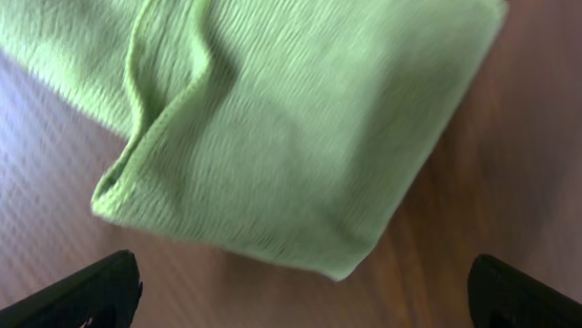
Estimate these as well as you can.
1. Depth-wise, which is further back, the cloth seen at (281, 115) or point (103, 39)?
cloth seen at (281, 115)
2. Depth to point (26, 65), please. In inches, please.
4.5
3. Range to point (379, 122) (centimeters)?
15.4
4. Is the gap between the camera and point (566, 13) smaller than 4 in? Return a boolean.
False
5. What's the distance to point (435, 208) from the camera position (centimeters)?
19.4
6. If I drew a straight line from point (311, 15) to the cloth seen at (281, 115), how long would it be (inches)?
1.7
